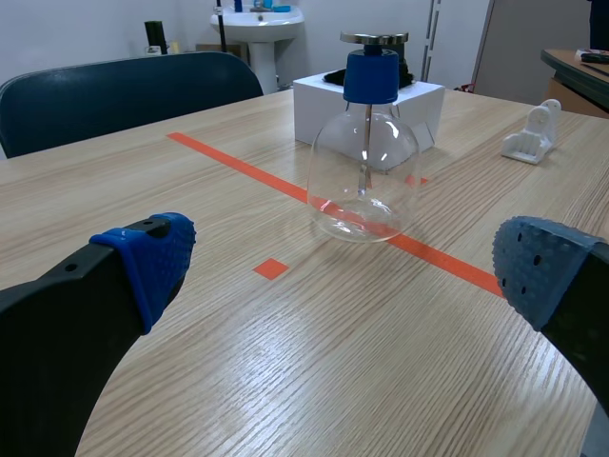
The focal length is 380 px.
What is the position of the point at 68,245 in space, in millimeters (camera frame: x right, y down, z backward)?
(-197, 8, -305)

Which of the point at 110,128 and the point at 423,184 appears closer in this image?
the point at 423,184

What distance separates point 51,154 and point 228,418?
1.437 ft

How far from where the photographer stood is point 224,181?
405 mm

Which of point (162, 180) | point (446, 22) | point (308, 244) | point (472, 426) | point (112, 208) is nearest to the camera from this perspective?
point (472, 426)

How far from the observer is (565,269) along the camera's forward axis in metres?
0.08

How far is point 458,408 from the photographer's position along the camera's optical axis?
19.1 centimetres

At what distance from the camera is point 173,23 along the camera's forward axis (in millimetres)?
2157

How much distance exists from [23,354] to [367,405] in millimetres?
169

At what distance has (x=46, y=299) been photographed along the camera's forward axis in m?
0.06

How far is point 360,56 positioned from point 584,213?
0.27 meters

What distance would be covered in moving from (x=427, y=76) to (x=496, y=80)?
1.458 ft

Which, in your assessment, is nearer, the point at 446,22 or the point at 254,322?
the point at 254,322

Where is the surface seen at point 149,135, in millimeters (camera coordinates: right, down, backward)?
(-221, -140, -521)

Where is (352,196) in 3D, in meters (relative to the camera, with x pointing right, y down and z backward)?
(0.034, -0.029, -0.283)

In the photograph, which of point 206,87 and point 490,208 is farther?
point 206,87

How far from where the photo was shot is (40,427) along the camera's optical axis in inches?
2.42

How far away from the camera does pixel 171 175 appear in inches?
16.34

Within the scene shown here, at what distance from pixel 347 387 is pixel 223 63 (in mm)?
648

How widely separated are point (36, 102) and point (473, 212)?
0.56 metres

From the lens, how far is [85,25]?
55.70 inches

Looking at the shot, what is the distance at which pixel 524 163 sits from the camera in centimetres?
45.7

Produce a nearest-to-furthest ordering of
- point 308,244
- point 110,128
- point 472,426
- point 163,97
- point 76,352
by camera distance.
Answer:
point 76,352
point 472,426
point 308,244
point 110,128
point 163,97
